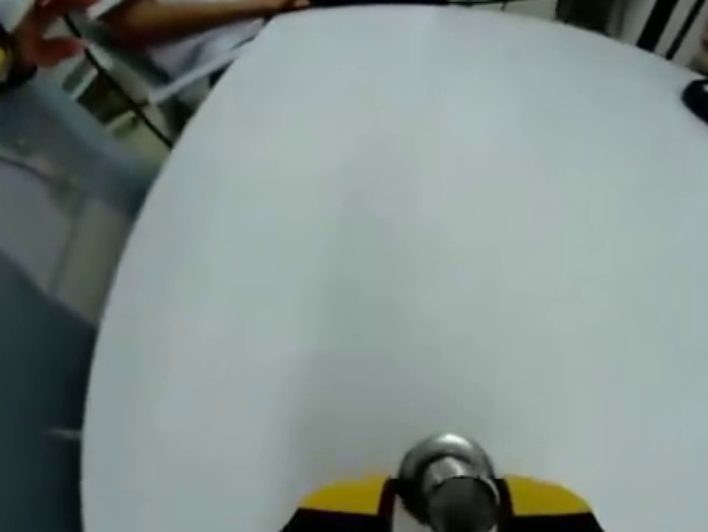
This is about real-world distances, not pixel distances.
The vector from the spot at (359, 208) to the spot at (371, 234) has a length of 17 mm.
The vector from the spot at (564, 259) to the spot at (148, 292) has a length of 224 mm.
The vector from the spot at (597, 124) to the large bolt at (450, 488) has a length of 237 mm.
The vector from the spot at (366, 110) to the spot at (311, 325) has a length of 140 mm.
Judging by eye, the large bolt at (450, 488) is 68 mm from the camera.
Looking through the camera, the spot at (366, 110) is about 219 mm away.
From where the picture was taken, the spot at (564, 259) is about 153 mm away.
